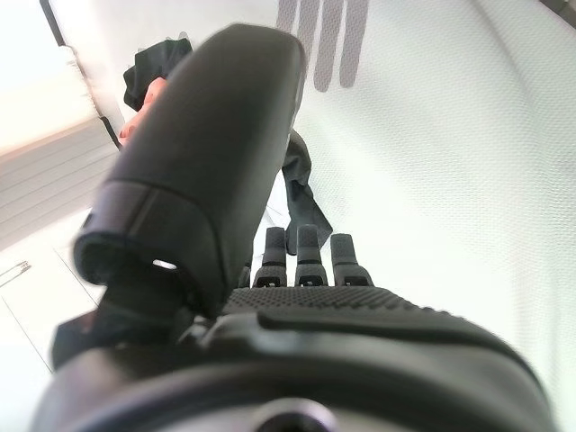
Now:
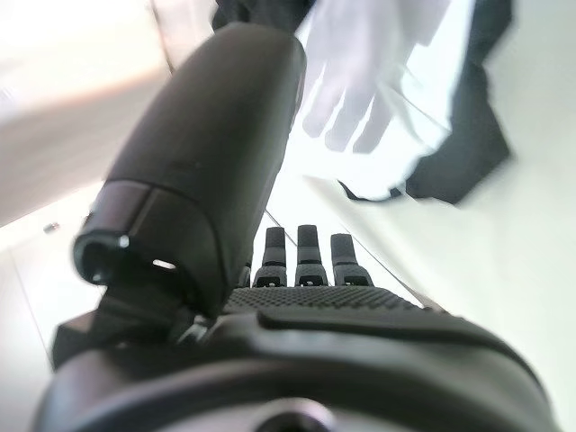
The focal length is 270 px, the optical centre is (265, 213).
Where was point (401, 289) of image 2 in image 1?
hidden
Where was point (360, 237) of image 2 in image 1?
hidden
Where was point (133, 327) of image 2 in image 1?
on the gripper
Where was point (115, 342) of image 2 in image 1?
on the gripper
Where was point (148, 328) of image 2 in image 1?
on the gripper
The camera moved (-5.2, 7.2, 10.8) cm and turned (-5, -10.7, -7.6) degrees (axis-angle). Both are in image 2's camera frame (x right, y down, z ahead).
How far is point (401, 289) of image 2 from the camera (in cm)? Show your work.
In image 1: hidden, so can't triangulate
Estimated depth: about 41.6 cm
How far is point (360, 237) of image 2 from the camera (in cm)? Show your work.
In image 1: hidden, so can't triangulate
Estimated depth: about 44.1 cm
